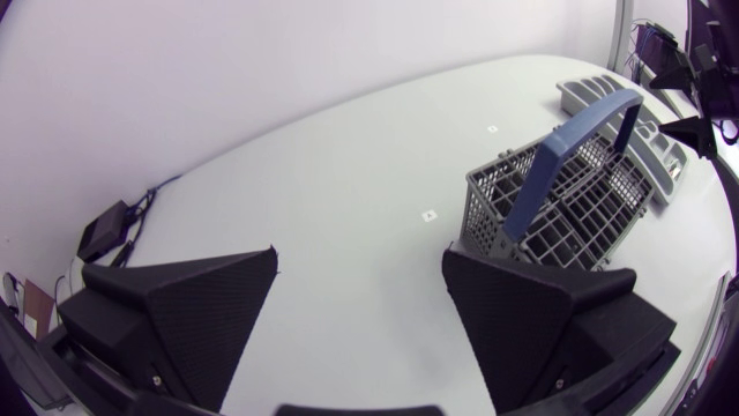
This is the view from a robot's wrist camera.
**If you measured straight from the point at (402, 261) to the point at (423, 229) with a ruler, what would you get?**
5.4 cm.

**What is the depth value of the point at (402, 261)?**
31.6 cm.

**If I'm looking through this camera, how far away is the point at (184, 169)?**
57.2 cm.

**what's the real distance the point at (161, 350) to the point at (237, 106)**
58.6 cm.

